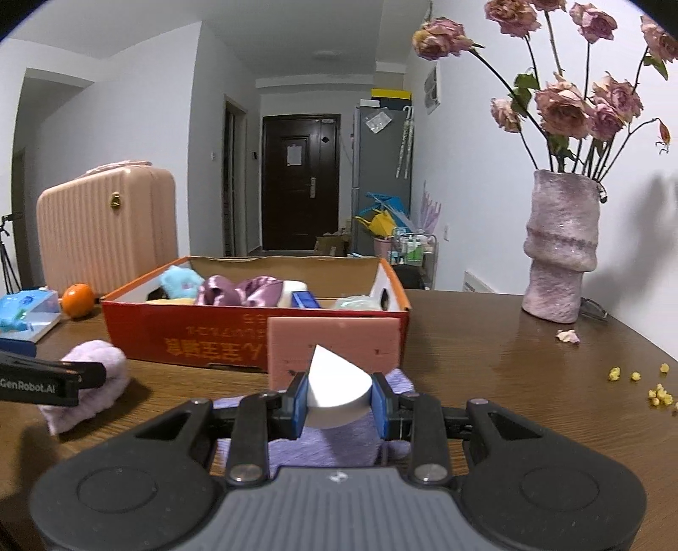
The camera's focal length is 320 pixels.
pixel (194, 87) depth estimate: 207.6 cm
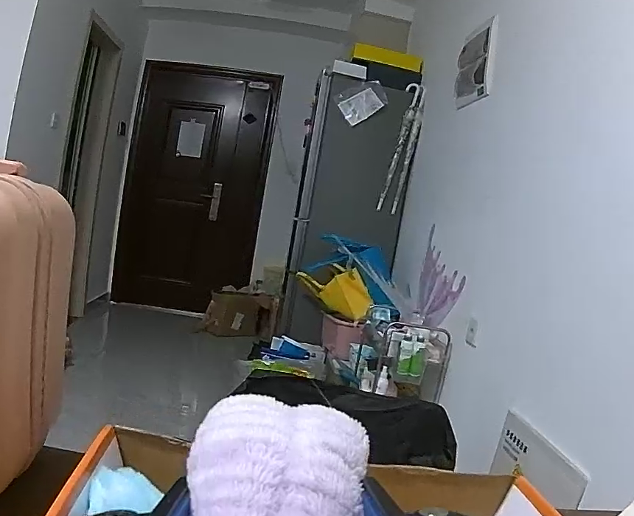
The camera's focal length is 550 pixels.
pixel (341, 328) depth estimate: 253.3 cm
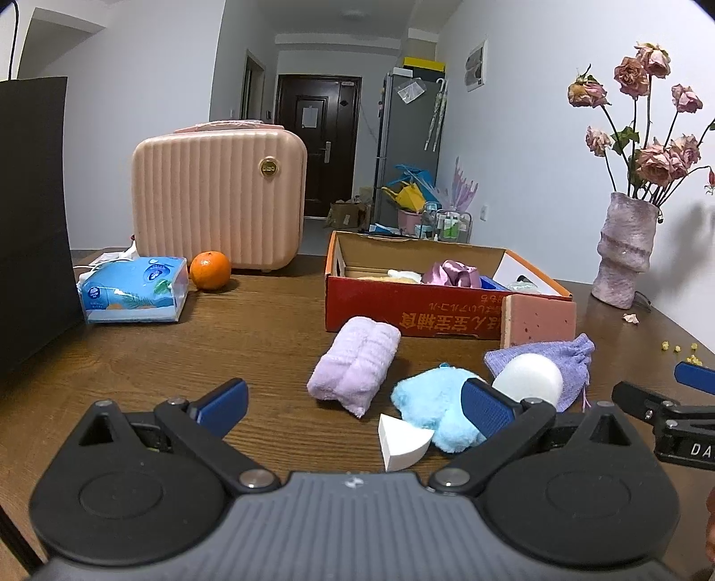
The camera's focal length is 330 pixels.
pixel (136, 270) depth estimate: 36.1 cm
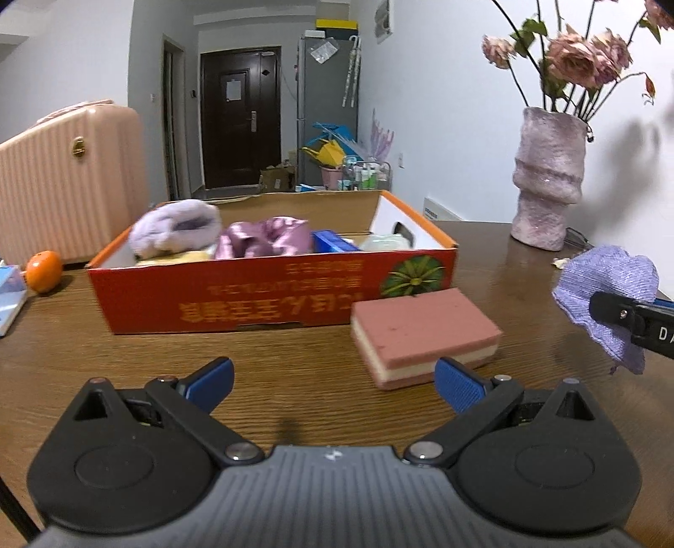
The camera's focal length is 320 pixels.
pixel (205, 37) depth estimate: 316.8 cm
